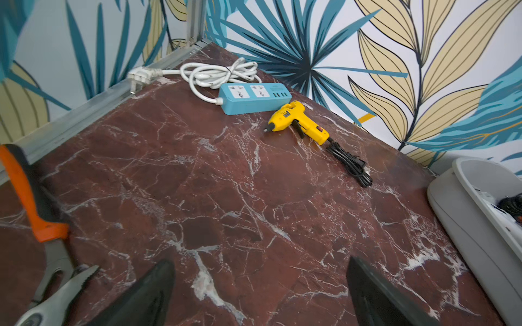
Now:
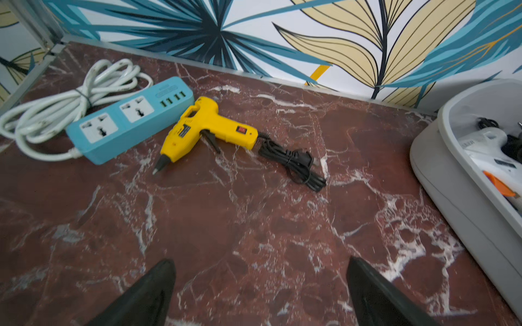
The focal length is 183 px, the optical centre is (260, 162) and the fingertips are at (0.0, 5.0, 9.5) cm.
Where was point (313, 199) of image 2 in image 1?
[360, 192]
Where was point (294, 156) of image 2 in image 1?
[352, 157]
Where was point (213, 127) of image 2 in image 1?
[302, 120]
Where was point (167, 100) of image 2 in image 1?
[277, 94]
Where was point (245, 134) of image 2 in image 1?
[321, 132]
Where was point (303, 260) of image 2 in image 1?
[355, 226]
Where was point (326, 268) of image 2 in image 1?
[370, 238]
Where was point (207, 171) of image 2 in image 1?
[292, 146]
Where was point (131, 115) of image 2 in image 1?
[257, 93]
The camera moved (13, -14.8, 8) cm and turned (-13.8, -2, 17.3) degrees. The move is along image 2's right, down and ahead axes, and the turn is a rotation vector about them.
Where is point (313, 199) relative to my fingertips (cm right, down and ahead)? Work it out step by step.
Match in image 1: (360, 192)
Lens distortion: small
Corrected for the turn = (360, 192) rotated by (13.8, 2, -17.3) degrees = (367, 115)
Shift in y = 115 - 199 = -84 px
Pixels from centre = 115 - 162 = -47 px
Depth = (focal length · move down - pixels from centre · move ahead) / shift = (183 · (-14.8) - (-47) · 8) / (-84) = (-2708.4 - (-376)) / (-84) = -2332.4 / (-84) = 27.8 cm
Right of the camera ≈ 8.0 cm
Down from the camera ≈ 5.3 cm
From the fingertips = (right, down, depth) - fingertips = (8.0, 5.3, 27.8) - (0.0, 5.0, 9.5) = (8.0, 0.3, 18.3) cm
Between the fingers? no
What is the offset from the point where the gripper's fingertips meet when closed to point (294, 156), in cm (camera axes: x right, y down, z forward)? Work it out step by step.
Match in image 1: (352, 157)
Lens distortion: small
Corrected for the turn = (352, 157) rotated by (13.8, 2, -17.3) degrees = (353, 81)
Shift in y = 81 - 156 = -75 px
Pixels from centre = 81 - 162 = -81 px
Depth = (focal length · move down - pixels from centre · move ahead) / shift = (183 · (-14.8) - (-81) · 8) / (-75) = (-2708.4 - (-648)) / (-75) = -2060.4 / (-75) = 27.5 cm
Right of the camera = (x - centre x) · depth / focal length = (294 - 260) · 27.5 / 183 = 5.1 cm
Down from the camera = (y - centre y) · depth / focal length = (156 - 162) · 27.5 / 183 = -0.9 cm
From the fingertips = (right, down, depth) - fingertips = (5.1, -0.9, 27.5) - (0.0, 5.0, 9.5) = (5.1, -5.9, 18.0) cm
Between the fingers? no
